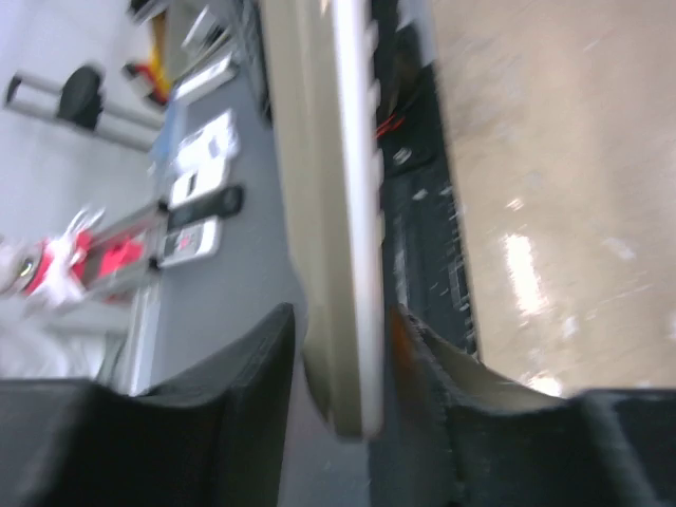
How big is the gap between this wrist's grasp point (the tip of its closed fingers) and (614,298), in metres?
0.254

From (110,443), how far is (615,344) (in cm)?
33.9

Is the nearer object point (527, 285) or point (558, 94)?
point (527, 285)

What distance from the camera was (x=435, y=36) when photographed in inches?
19.20

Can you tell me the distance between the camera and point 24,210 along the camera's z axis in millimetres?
2063

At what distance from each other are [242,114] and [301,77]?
2.105ft

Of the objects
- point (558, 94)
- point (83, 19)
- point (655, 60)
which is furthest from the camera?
point (83, 19)

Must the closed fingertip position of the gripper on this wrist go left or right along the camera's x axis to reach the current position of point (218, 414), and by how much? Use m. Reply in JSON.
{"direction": "left", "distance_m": 0.017}

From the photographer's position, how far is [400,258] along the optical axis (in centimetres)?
41.9

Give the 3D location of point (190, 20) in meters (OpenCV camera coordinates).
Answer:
(-0.389, -0.598, 1.026)

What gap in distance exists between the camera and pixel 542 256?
34.5cm

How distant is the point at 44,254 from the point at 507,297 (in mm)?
835

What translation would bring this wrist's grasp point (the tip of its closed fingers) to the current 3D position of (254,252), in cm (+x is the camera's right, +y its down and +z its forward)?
(-12.4, -2.7, 41.6)

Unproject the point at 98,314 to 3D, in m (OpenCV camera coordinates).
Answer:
(-0.537, 0.118, 0.893)

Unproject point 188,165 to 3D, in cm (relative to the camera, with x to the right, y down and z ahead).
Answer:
(-26.9, -16.1, 70.5)

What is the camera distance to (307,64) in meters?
0.099

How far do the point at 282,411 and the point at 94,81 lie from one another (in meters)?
2.465

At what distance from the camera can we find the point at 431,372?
83 mm

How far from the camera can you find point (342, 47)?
0.317 feet

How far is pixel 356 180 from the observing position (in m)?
0.104

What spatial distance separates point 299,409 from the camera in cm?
44.4

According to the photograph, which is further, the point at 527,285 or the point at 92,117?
the point at 92,117

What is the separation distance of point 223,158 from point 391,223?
342mm

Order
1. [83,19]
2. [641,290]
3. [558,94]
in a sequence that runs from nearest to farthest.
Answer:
[641,290] < [558,94] < [83,19]

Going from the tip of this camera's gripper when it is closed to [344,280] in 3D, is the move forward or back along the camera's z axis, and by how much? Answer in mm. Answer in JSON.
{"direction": "back", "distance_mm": 39}

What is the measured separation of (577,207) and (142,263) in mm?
664
